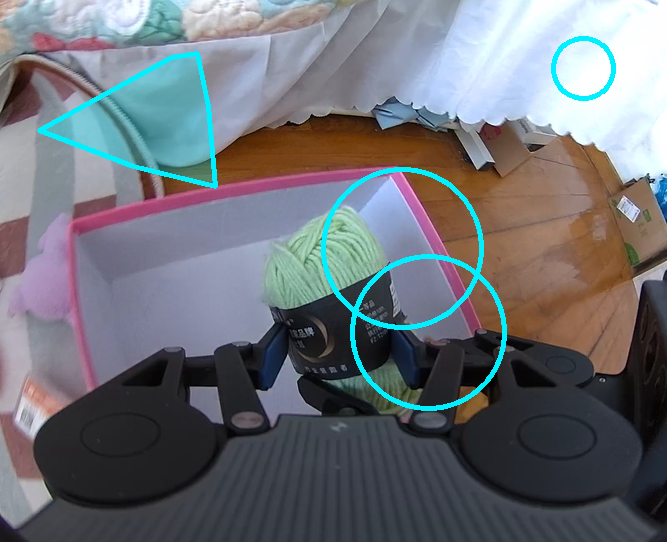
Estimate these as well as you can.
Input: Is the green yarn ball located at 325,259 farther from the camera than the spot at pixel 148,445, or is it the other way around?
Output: green yarn ball located at 325,259
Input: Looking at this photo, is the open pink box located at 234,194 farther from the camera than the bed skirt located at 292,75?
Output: No.
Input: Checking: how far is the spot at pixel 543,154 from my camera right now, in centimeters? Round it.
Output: 82
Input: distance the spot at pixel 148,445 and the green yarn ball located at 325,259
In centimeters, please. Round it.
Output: 11
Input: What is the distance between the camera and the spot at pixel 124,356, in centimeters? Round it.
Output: 21
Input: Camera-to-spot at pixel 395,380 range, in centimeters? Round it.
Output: 14
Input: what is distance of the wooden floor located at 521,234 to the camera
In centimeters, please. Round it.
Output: 55
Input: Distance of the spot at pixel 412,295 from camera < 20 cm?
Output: No.
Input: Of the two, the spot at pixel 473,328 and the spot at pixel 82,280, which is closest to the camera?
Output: spot at pixel 82,280
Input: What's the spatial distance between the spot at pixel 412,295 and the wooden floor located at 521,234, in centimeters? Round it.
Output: 38
